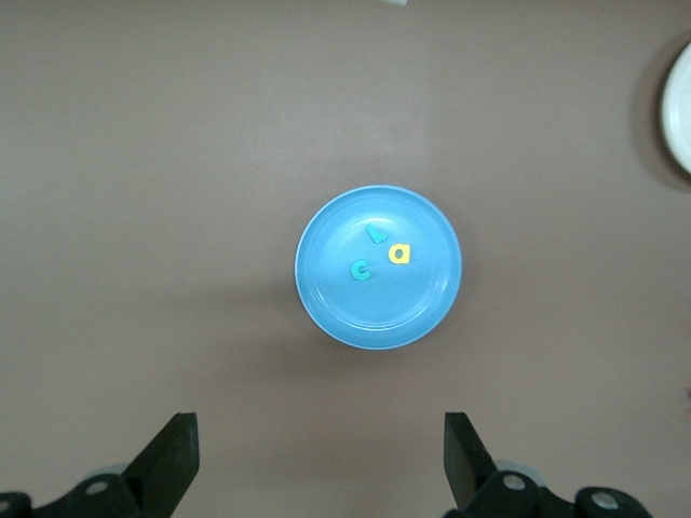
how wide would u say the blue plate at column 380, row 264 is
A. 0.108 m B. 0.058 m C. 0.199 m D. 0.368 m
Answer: C
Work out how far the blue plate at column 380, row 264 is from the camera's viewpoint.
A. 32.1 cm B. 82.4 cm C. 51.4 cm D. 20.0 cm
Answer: C
